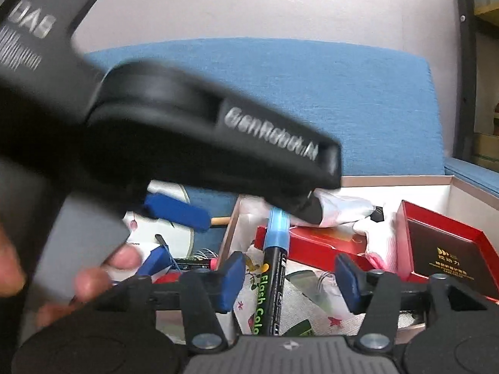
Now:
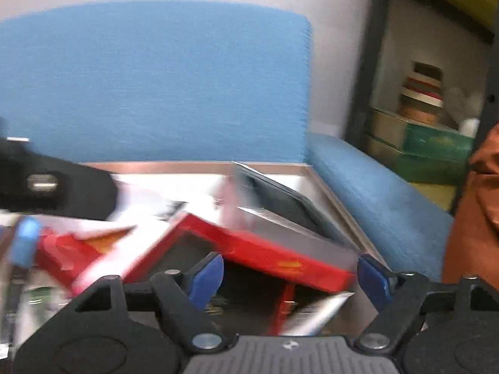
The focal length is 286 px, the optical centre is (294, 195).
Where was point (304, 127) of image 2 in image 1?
[442, 149]
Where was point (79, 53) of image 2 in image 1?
[247, 81]
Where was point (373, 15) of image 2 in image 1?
[465, 53]
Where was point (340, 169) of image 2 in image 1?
[480, 176]
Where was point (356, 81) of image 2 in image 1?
[460, 110]
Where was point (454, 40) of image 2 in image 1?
out of view
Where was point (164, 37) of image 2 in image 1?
[326, 74]
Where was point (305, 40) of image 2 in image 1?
[429, 79]
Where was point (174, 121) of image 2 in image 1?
[348, 144]
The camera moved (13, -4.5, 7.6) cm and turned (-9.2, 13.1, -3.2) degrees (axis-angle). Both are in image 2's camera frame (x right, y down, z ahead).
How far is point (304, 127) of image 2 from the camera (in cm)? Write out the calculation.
Match in image 1: (442, 149)
Lens distortion: too large to triangulate
Depth ≈ 35.8 cm
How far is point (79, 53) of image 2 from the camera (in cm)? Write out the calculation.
Match in image 1: (247, 81)
Lens distortion: too large to triangulate
Depth ≈ 24.6 cm
